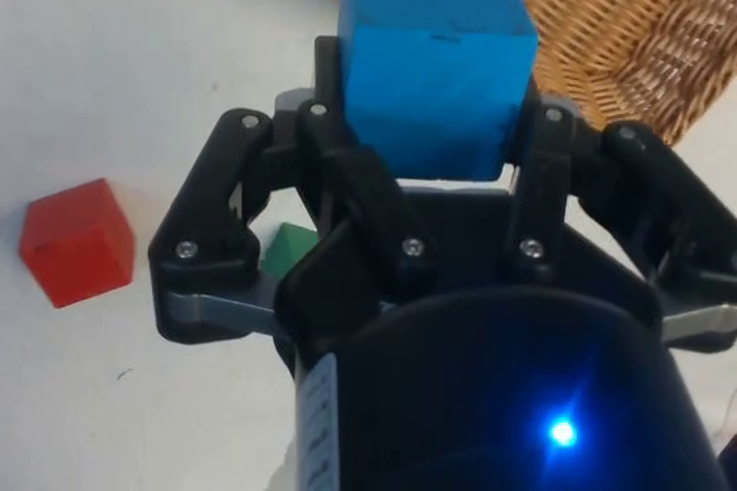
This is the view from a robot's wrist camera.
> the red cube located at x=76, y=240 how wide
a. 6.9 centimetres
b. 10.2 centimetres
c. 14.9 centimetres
a.
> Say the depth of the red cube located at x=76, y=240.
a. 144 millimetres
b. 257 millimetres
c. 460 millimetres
c.
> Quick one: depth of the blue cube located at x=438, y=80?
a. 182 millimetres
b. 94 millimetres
a.
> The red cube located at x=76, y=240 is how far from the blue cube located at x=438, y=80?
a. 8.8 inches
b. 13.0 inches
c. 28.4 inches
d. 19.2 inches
b.
